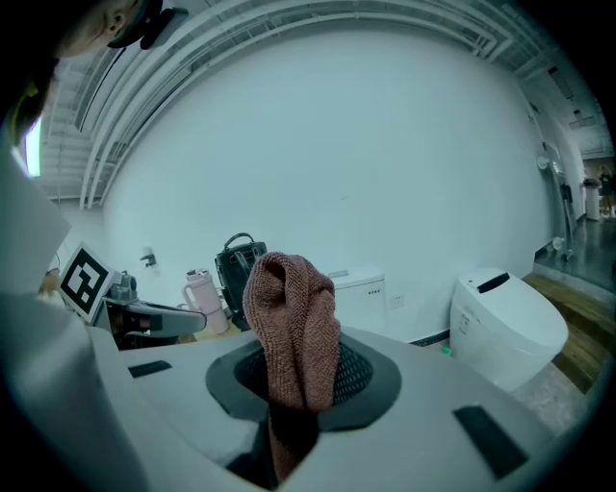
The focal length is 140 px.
Not the pixel distance, the real one: how far is the toilet seen at <364, 289> from the surface at <326, 223>?
approx 0.367 metres

Please determine whether the surface at <254, 218> is closer to the camera than the cloth seen at <294, 322>. Yes or no?
No.

What's the camera depth reading for the toilet seen at <364, 289>?
0.517 metres from the camera.

